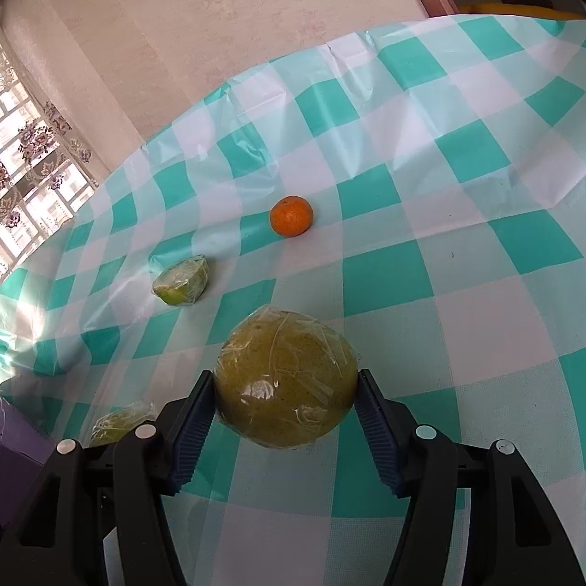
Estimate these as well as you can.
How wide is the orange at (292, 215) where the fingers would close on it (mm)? ~40 millimeters
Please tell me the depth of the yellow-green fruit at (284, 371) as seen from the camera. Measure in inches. ~3.9 inches
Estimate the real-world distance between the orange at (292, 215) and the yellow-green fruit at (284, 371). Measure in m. ~0.177 meters
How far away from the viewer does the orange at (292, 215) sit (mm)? ~242 millimeters
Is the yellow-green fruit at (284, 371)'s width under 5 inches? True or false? true
